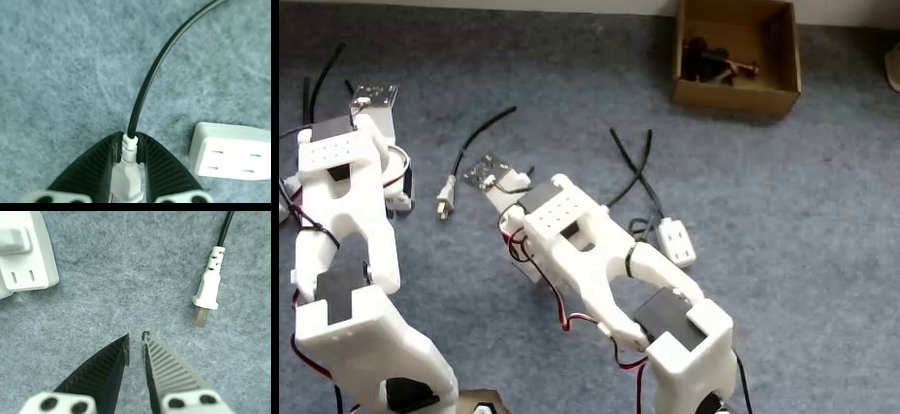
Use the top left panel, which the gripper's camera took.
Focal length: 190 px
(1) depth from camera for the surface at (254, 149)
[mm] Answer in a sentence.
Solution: Looking through the camera, the surface at (254, 149) is about 108mm away.
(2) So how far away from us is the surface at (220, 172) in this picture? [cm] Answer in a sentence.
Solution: Measured from the camera, the surface at (220, 172) is 11.5cm away.
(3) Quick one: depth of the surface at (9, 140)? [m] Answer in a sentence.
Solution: The surface at (9, 140) lies at roughly 0.130m from the camera.
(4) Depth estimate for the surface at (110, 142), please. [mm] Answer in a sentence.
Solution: Measured from the camera, the surface at (110, 142) is 109mm away.
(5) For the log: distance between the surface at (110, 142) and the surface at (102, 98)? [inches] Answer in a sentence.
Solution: The Euclidean distance from the surface at (110, 142) to the surface at (102, 98) measures 1.1in.
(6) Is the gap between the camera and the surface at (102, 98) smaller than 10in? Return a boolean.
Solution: True
